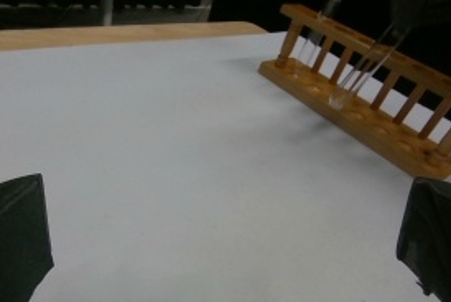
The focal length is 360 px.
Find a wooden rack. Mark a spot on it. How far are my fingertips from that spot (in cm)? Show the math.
Where the fingertips would meet: pixel (222, 196), depth ~ 11.2 cm
Wooden rack: pixel (425, 157), depth ~ 35.4 cm
Ahead = object depth - fingertip depth = 35.4 - 11.2 = 24.2 cm
Right of the fingertips ~ 22.6 cm
Down from the fingertips ~ -2.4 cm
Total distance = sqrt(ahead**2 + right**2 + down**2) = sqrt(24.2**2 + 22.6**2 + (-2.4)**2) = 33.2 cm
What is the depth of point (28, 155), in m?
0.256
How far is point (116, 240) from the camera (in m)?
0.218
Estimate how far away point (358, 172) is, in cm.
33.7
